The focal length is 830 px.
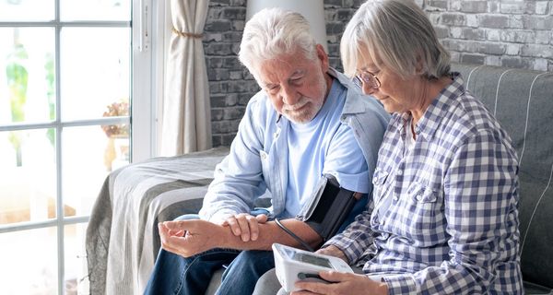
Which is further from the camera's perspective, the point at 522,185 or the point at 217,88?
the point at 217,88

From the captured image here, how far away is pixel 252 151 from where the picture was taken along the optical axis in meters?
2.33

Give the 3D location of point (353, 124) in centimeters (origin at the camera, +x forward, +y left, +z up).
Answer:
(207, -19, 6)

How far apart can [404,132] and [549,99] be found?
1.83 ft

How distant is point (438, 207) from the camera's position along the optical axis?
1722 mm

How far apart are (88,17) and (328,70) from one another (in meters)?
1.41

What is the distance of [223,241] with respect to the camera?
2051 mm

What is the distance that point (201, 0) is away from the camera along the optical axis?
3299 mm

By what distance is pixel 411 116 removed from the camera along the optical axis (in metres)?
1.88

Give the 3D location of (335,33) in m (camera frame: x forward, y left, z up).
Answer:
(3.70, -0.26, 0.51)

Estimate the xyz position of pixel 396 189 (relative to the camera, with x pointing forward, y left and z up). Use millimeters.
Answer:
(1836, -266, -93)

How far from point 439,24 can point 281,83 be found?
1239 millimetres

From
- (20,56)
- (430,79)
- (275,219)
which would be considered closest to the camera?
(430,79)

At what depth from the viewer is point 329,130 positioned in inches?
84.3

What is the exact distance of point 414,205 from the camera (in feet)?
5.79

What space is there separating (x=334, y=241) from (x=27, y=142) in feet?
5.40

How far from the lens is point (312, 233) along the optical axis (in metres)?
2.08

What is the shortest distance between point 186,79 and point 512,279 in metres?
1.87

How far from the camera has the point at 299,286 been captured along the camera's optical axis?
171 centimetres

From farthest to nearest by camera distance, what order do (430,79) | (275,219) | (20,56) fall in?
1. (20,56)
2. (275,219)
3. (430,79)

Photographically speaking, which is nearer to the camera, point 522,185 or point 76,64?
point 522,185

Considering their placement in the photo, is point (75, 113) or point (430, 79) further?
point (75, 113)

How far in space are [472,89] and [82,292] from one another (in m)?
1.84
